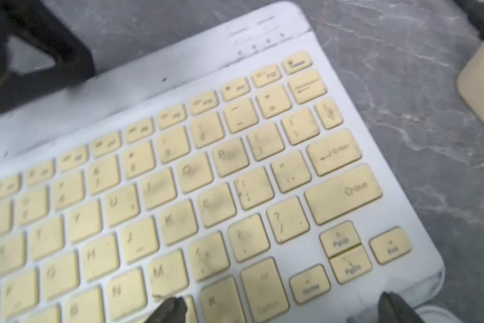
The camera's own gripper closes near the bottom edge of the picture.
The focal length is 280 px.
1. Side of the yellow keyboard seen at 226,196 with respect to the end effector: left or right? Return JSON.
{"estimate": "left"}
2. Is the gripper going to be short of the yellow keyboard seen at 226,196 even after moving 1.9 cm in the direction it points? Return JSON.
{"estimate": true}
